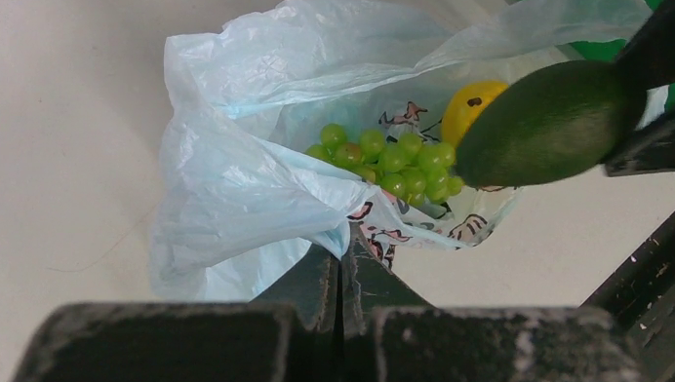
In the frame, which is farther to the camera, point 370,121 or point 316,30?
point 370,121

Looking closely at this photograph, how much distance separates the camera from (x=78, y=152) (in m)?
0.412

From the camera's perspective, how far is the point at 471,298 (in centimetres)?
35.1

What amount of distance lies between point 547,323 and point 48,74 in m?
0.529

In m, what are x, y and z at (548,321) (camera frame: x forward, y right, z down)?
(0.033, 0.017, 0.010)

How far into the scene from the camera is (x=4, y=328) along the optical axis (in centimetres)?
37.7

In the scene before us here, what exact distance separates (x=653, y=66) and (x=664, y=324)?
0.769ft

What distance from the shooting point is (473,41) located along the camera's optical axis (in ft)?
0.789

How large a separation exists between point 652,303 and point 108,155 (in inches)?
19.65

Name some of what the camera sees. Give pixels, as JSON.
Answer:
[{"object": "plastic bag", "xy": [254, 120]}]

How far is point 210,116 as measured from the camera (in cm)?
17.7

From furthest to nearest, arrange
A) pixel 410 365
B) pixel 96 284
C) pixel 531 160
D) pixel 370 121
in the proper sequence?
pixel 96 284
pixel 370 121
pixel 531 160
pixel 410 365

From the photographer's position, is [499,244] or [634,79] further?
[499,244]

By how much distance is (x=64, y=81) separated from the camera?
1.418 ft

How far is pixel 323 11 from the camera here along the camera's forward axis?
252 mm

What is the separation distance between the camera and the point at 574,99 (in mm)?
184

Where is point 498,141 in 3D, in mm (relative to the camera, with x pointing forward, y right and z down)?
(194, 76, -23)

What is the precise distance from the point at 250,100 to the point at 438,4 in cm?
27.5
